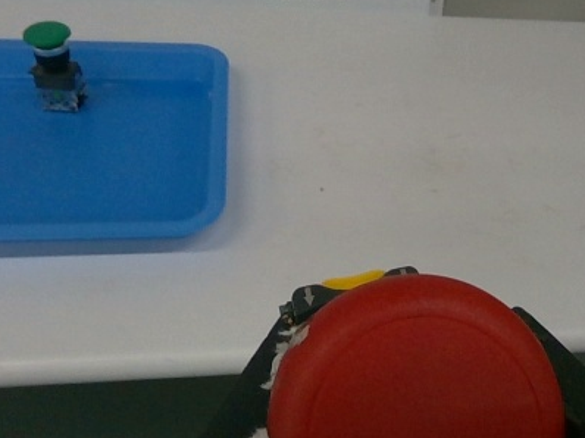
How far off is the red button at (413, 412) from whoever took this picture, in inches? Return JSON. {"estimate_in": 2.6}
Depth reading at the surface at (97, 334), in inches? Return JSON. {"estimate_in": 16.5}
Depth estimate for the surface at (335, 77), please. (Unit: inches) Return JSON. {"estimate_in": 25.3}
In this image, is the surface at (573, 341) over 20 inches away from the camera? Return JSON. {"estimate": false}
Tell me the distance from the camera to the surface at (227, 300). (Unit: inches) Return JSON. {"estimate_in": 17.2}
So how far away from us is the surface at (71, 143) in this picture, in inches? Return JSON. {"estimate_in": 21.4}
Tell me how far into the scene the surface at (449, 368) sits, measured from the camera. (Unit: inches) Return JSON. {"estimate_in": 2.7}
